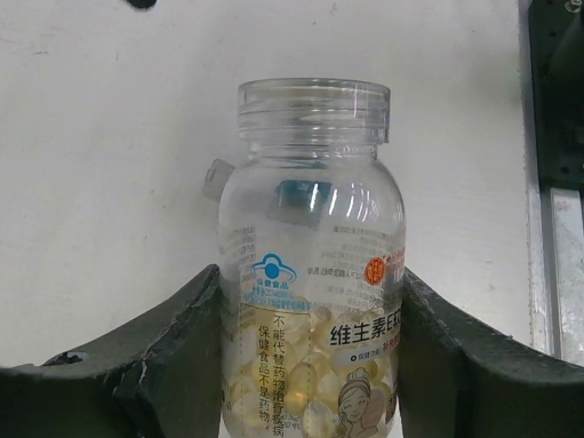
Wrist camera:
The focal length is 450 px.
Of the surface at (412, 88) and the surface at (197, 374), the one in front from the camera's view is the surface at (197, 374).
Looking through the camera, the surface at (514, 249) is about thirty centimetres away.
The range from the camera to the surface at (580, 327) is twenty-eight centimetres.
In this photo, of the surface at (477, 57) and the surface at (88, 435), the more distant one is the surface at (477, 57).
The z-distance from the camera to the surface at (104, 144) is thirty-six centimetres.
The estimated distance from the surface at (412, 88) to the surface at (104, 144) is twenty-five centimetres.
